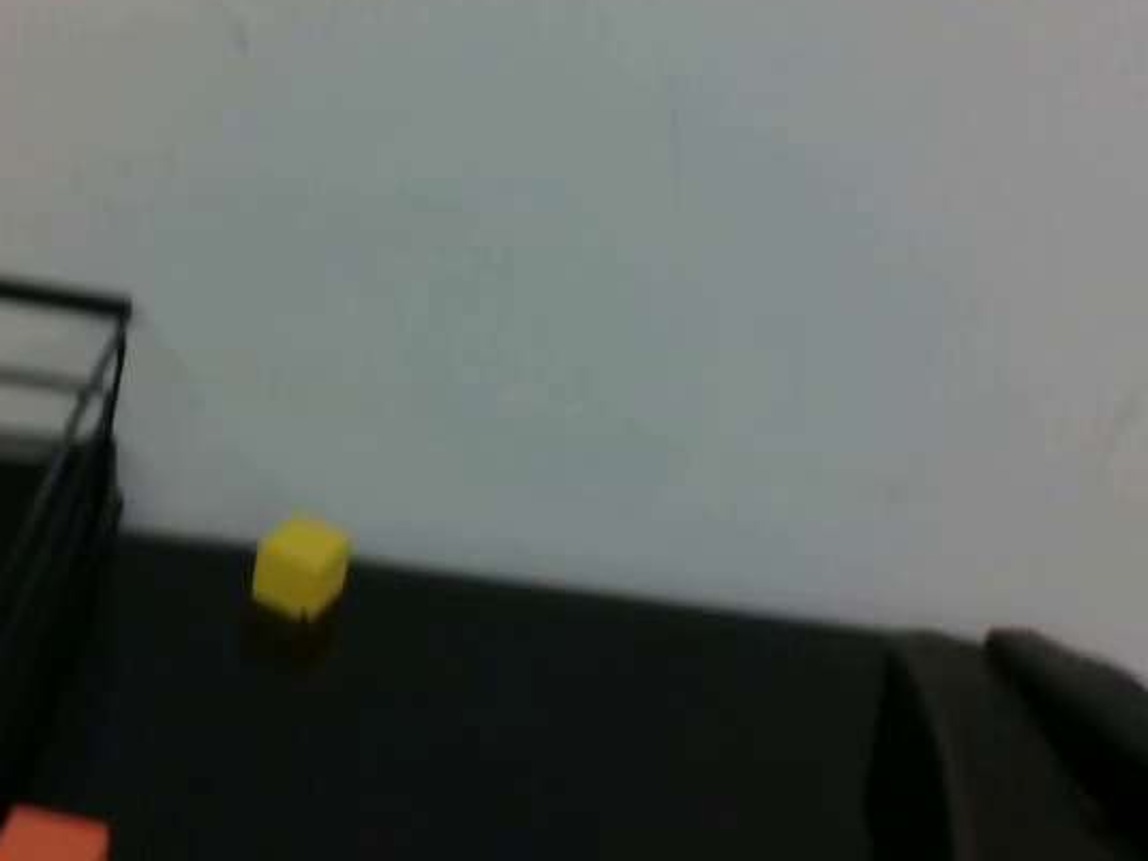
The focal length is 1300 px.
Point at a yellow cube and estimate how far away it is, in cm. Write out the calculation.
Pixel: (296, 568)
Edge pixels: (289, 624), (311, 517)
Span in the image = sqrt((311 - 289)**2 + (624 - 517)**2) = 109 px
Real span ~ 5.7 cm
Distance from the camera = focal length * real span / span in the image = 1300 * 5.7 / 109 = 68.0 cm
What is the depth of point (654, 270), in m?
0.662
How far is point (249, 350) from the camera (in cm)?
68.7
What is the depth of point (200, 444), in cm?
71.6
